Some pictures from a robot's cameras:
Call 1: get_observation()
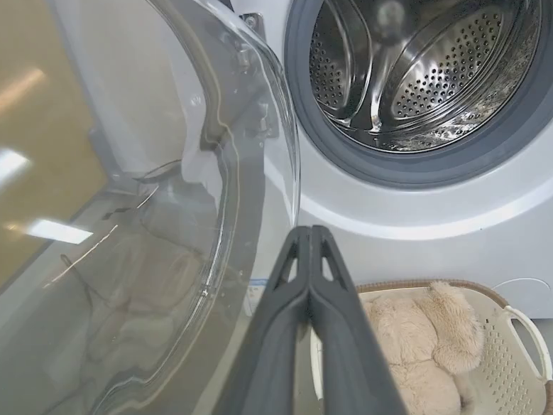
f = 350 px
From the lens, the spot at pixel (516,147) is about 16 in away.
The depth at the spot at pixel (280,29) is 15 in.
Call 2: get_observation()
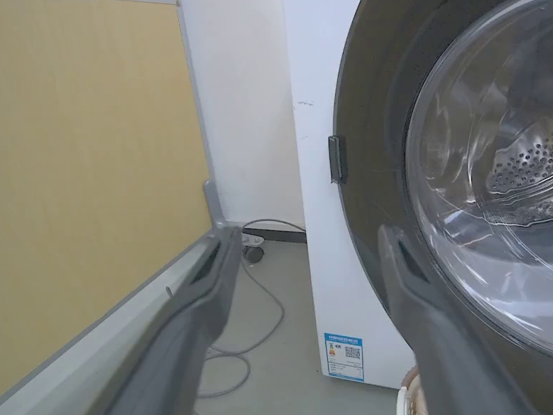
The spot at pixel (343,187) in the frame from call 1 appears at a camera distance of 20 in.
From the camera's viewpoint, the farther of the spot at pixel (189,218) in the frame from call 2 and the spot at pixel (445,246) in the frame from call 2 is the spot at pixel (189,218) in the frame from call 2.
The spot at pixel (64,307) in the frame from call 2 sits 32 in from the camera.
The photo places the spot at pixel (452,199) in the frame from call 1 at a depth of 19 in.
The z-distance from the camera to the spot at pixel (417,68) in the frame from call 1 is 28 in.
